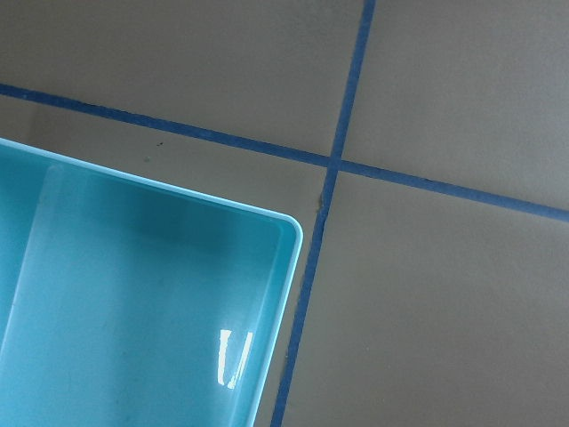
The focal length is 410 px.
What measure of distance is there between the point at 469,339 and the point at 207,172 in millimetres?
292

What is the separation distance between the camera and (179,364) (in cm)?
38.1

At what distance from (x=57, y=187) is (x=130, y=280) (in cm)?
10.9

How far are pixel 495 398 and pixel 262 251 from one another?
261 mm

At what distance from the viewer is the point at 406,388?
0.39 meters

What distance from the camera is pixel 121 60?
379 millimetres

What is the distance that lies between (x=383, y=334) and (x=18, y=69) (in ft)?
1.37

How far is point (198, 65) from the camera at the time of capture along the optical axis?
38.0cm

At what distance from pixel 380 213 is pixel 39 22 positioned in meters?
0.36

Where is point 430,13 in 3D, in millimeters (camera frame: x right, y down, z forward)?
(136, -185, 383)

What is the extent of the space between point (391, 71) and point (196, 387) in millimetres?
345

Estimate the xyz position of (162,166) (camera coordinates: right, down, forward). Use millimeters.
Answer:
(-114, -42, 381)

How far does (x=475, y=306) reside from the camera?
387mm

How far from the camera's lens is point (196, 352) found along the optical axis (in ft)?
1.25

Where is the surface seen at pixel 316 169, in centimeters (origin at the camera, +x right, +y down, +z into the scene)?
(2.9, -4.0, 38.3)

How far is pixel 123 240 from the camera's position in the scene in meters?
0.38

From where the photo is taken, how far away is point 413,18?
383 millimetres

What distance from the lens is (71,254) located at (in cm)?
37.8
